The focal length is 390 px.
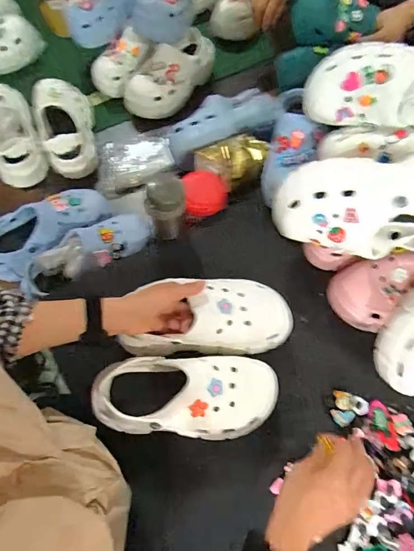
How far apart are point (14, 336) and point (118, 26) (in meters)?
0.74

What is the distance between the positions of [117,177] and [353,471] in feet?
2.25

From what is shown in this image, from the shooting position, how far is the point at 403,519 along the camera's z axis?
1.651ft

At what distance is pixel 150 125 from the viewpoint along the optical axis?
0.90m

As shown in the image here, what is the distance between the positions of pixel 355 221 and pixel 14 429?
465 mm

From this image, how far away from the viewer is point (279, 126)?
65.6 cm

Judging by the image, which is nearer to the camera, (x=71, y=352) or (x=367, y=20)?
(x=71, y=352)

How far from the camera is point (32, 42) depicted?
888mm

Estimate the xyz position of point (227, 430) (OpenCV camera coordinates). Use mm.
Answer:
(27, 205, 510)

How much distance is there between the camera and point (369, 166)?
513 mm

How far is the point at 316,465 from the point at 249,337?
181 mm

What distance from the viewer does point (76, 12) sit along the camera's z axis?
0.89 m

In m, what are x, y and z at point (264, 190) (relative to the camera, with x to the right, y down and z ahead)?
(0.096, -0.142, 0.647)

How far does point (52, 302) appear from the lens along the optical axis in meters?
0.46

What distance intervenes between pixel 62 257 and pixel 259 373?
0.39 m

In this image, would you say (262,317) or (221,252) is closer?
(262,317)

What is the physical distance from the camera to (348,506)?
441mm

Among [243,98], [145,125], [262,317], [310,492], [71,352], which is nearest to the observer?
[310,492]

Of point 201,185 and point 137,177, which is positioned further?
point 137,177

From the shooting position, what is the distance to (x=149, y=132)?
874 mm

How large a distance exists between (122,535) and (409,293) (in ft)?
1.60

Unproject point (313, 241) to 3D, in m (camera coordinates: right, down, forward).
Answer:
(0.159, -0.051, 0.578)

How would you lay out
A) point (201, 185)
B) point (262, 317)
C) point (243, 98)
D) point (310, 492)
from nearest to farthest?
1. point (310, 492)
2. point (262, 317)
3. point (201, 185)
4. point (243, 98)
